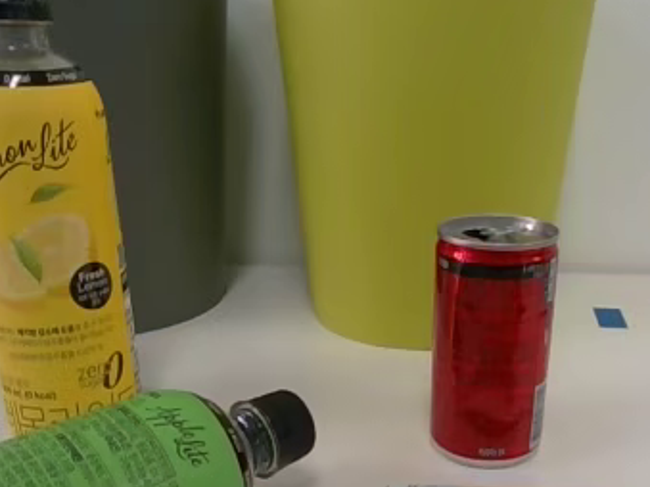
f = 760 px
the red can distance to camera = 305mm
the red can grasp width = 49mm
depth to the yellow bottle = 292mm
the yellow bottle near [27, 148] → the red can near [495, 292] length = 193mm
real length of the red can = 112mm
